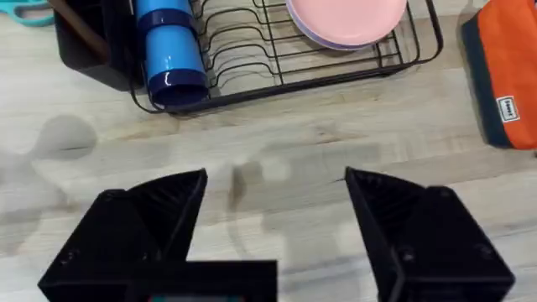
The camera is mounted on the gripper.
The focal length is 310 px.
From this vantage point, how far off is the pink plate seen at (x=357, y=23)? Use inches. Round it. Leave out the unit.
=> 17
